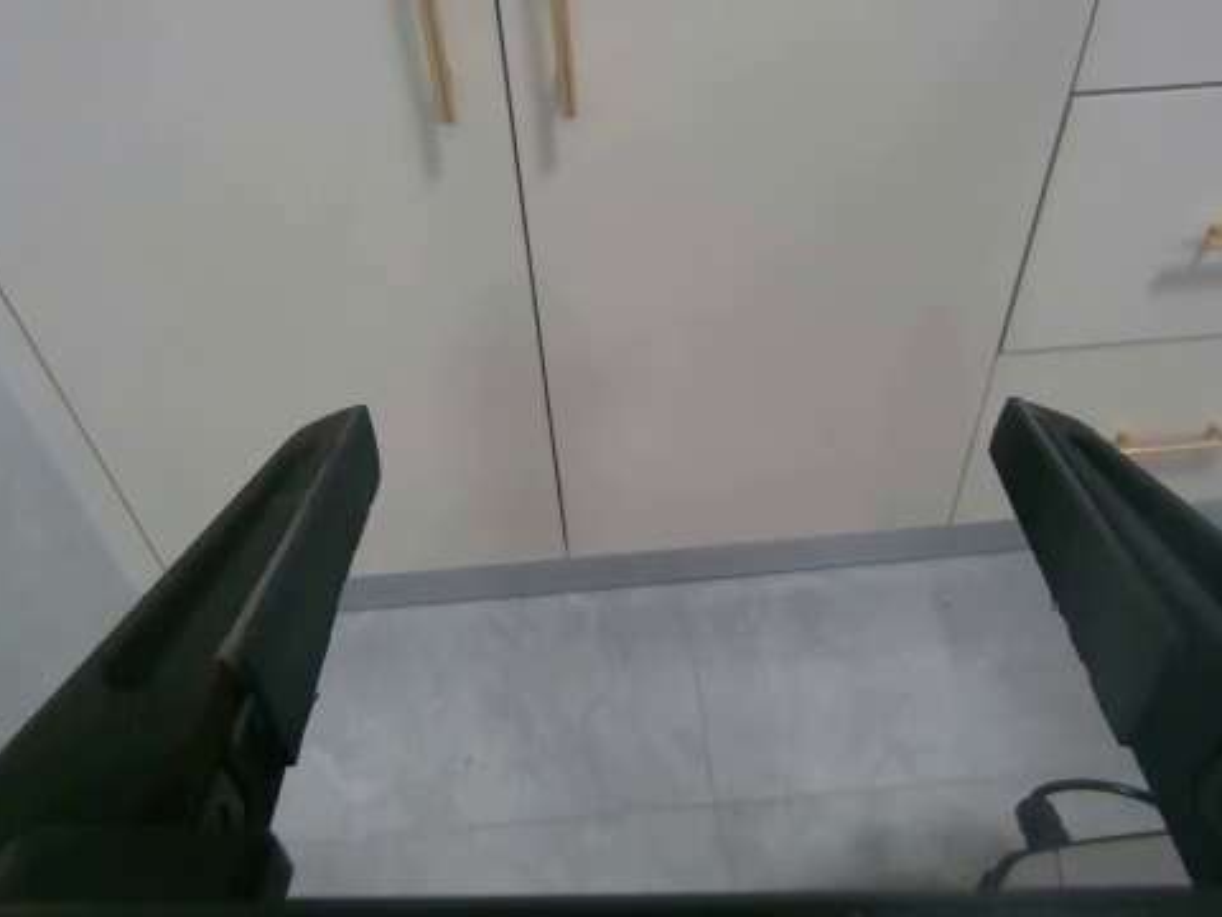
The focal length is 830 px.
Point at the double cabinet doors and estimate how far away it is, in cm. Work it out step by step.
Location: (787, 230)
Opposite edges: (1, 286), (1011, 286)
Apparent span = 1011 − 1 = 1010 px
Real span ≈ 81.1 cm
Distance from the camera = focal length × real span ÷ apparent span = 830 × 81.1 ÷ 1010 = 66.6 cm
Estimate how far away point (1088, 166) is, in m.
0.642
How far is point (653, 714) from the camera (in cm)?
85.0
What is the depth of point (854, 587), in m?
0.972
